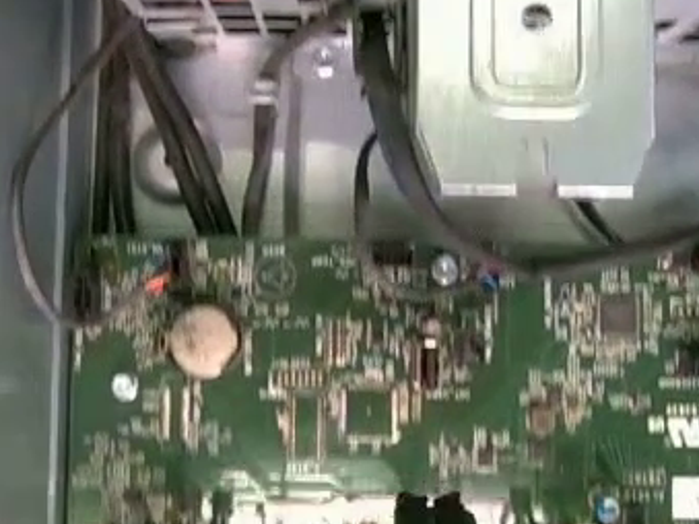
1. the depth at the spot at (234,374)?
Its depth is about 25 centimeters.
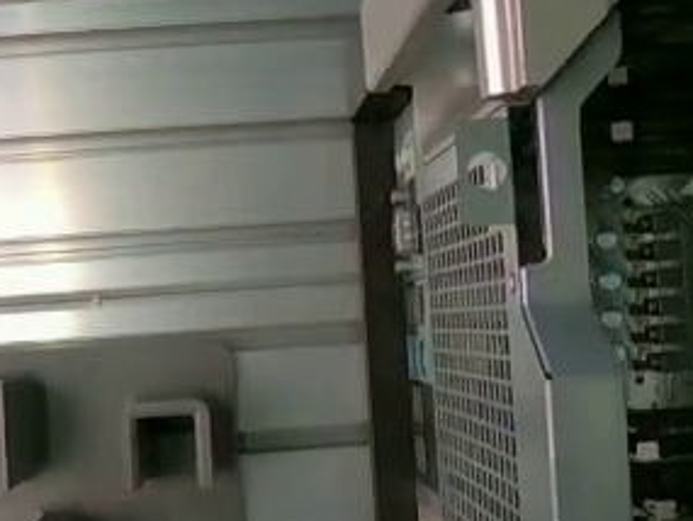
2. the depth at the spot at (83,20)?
Its depth is about 37 centimeters.
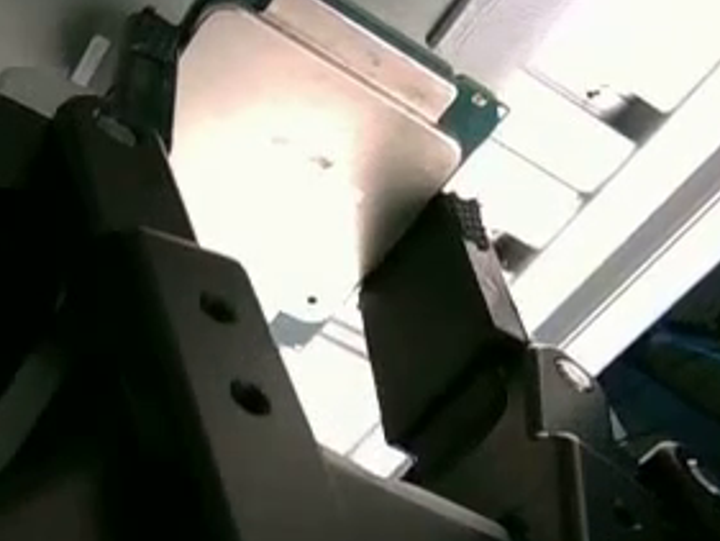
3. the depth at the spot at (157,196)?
Its depth is about 11 centimeters.
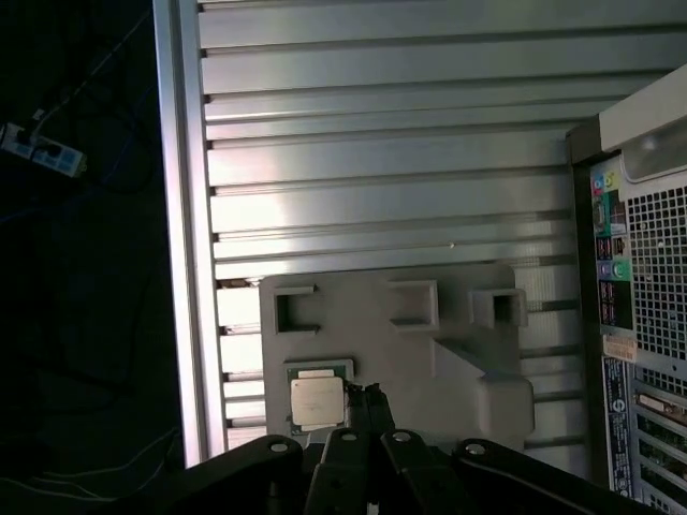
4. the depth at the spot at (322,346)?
Its depth is about 36 centimeters.
